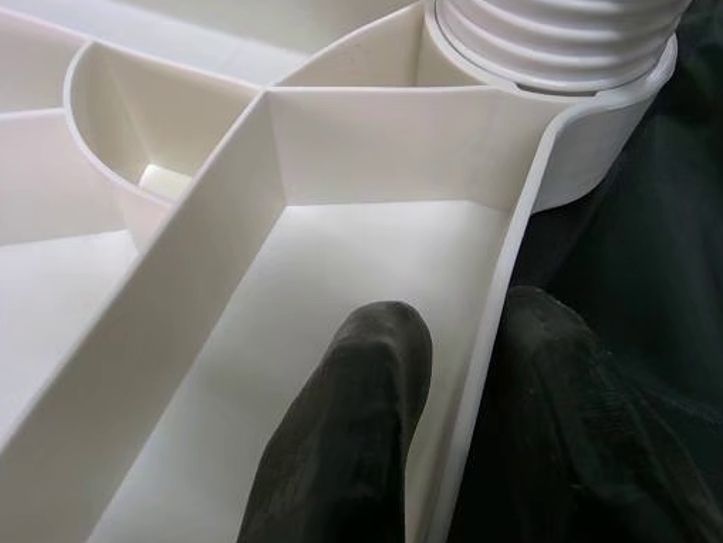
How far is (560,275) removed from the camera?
15.6 cm

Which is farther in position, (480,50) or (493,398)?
(480,50)

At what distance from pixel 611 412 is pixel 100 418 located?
88 millimetres

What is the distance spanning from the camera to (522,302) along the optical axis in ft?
0.28

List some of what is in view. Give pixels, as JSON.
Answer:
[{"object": "corner socket", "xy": [567, 148]}]

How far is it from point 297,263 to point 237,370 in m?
0.03

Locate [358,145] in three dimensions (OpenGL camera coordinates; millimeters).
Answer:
(-1, 31, -145)

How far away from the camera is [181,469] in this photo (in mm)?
122

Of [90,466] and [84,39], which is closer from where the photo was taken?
[90,466]

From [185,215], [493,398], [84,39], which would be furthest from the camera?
[84,39]

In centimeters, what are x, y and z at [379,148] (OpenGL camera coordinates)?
(0.5, 3.0, -14.5)

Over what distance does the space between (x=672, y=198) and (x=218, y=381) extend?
0.13m

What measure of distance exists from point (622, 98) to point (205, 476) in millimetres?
122

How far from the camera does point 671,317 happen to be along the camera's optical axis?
141mm

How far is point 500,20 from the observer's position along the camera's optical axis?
0.400 feet

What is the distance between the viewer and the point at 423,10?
153 mm

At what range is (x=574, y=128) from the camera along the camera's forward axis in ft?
0.42

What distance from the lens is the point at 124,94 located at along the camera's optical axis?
0.15 metres
